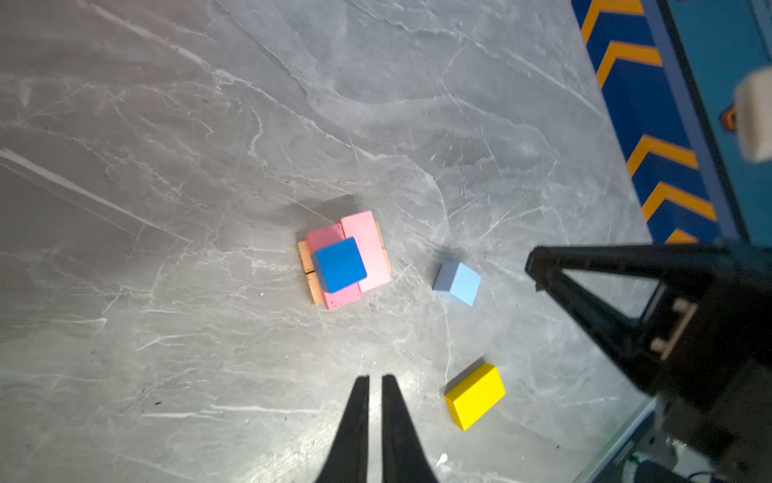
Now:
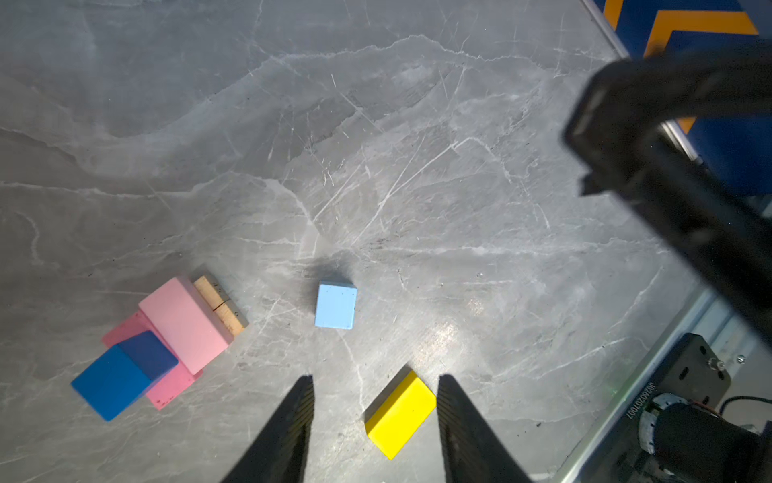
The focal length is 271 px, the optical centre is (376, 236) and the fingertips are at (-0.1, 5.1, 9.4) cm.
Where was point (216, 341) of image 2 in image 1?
[385, 274]
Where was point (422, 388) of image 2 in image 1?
[497, 379]
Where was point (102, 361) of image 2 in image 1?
[341, 246]
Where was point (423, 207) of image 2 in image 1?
[516, 241]
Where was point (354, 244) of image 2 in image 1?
[469, 247]
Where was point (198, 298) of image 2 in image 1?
[377, 235]
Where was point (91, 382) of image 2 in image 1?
[328, 260]
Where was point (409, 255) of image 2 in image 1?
[501, 272]
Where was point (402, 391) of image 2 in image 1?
[481, 376]
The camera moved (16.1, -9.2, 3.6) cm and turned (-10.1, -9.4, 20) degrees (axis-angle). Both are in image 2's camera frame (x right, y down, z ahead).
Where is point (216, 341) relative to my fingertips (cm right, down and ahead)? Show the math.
Same point in image 1: (385, 274)
Lens distortion: small
Corrected for the turn = (385, 274) rotated by (10.1, 9.4, -20) degrees = (434, 214)
Shift in x = 434 - 216 = 218 px
Pixels from centre = 434 - 376 = 58 px
Depth = (focal length × move right - pixels from centre × move ahead) / shift = (271 × 16.1 - 58 × 3.6) / 218 = (4363.1 - 208.8) / 218 = 4154.3 / 218 = 19.1 cm
Right of the camera ≈ -11.3 cm
Down from the camera ≈ 6.9 cm
From the fingertips = (right, down, depth) - fingertips = (-11.3, 6.9, 19.1) - (-0.1, 5.1, 9.4) = (-11.2, 1.8, 9.7) cm
Between the fingers? no
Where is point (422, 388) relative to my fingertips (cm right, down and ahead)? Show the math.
Same point in image 1: (497, 379)
Lens distortion: small
Corrected for the turn = (497, 379) rotated by (10.1, 9.4, -20) degrees = (581, 277)
Shift in x = 581 - 422 = 159 px
Pixels from centre = 581 - 376 = 205 px
Depth = (focal length × move right - pixels from centre × move ahead) / shift = (271 × 16.1 - 205 × 3.6) / 159 = (4363.1 - 738) / 159 = 3625.1 / 159 = 22.8 cm
Right of the camera ≈ 3.9 cm
Down from the camera ≈ 12.0 cm
From the fingertips = (right, down, depth) - fingertips = (3.9, 12.0, 22.8) - (-0.1, 5.1, 9.4) = (4.0, 6.9, 13.4) cm
Between the fingers? no
